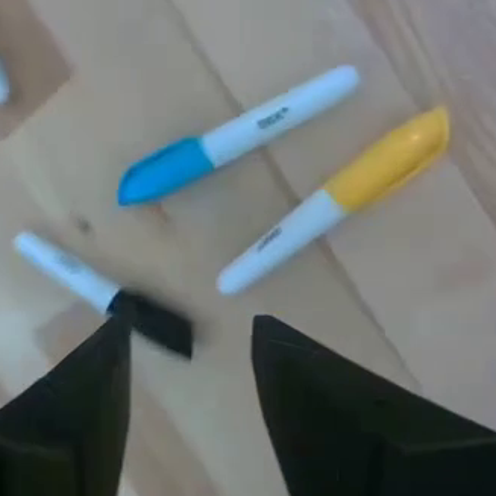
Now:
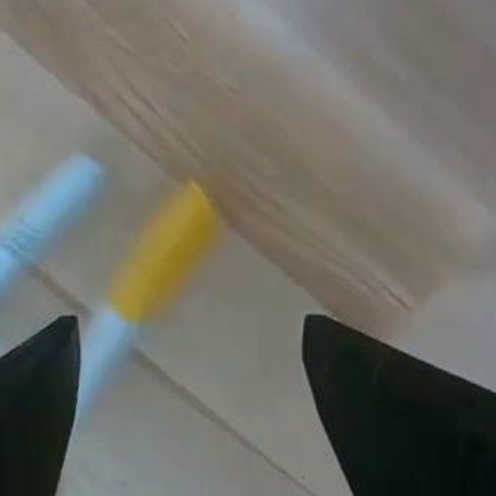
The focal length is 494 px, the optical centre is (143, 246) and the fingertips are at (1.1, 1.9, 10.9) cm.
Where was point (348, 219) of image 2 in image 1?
out of view
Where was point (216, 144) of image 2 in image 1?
[465, 84]
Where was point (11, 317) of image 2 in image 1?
[228, 186]
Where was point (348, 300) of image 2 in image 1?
out of view
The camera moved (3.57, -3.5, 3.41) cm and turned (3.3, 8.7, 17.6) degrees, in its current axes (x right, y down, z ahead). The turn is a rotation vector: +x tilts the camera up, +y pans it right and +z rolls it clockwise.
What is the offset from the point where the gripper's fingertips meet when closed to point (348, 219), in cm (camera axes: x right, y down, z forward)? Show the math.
Match in image 1: out of view, so can't triangulate
Estimated depth ≈ 11.8 cm
Right of the camera = (x - centre x) * depth / focal length = (348 - 143) * 11.8 / 494 = 4.9 cm
Down from the camera = (y - centre y) * depth / focal length = (219 - 246) * 11.8 / 494 = -0.6 cm
From the fingertips = (right, down, depth) - fingertips = (4.9, -0.6, 11.8) - (1.1, 1.9, 10.9) = (3.8, -2.5, 0.9) cm
Would closing now pinch that exact spot? no
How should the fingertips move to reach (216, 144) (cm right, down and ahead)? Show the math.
Match in image 1: (465, 84)
Lens distortion: small
Corrected for the turn = (465, 84) rotated by (-3.3, -8.7, -17.6) degrees = (311, 55)
Shift in x = 311 - 216 = 95 px
Pixels from centre = 311 - 143 = 168 px
Depth = (focal length * move right - pixels from centre * move ahead) / shift = (494 * 3.57 - 168 * 3.41) / 95 = (1763.58 - 572.88) / 95 = 1190.7 / 95 = 12.5 cm
Right of the camera = (x - centre x) * depth / focal length = (216 - 143) * 12.5 / 494 = 1.8 cm
Down from the camera = (y - centre y) * depth / focal length = (144 - 246) * 12.5 / 494 = -2.6 cm
From the fingertips = (right, down, depth) - fingertips = (1.8, -2.6, 12.5) - (1.1, 1.9, 10.9) = (0.7, -4.5, 1.6) cm
Would closing now pinch that exact spot? no
